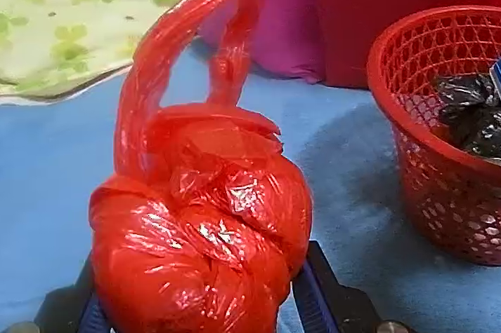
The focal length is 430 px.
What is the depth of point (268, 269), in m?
0.09
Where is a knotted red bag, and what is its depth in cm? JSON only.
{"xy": [200, 256], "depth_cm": 8.8}
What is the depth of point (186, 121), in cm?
11.2
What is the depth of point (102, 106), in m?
0.73
